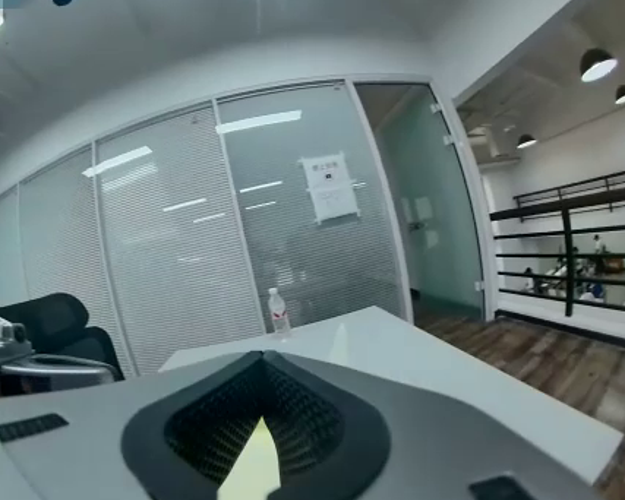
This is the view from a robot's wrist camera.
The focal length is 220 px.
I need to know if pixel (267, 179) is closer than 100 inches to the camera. yes
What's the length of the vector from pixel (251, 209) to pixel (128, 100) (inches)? 56.6 inches
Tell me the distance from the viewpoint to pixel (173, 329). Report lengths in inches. 50.0 inches
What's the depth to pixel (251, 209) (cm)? 140.4 centimeters
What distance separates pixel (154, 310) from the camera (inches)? 49.0 inches
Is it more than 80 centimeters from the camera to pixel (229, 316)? yes
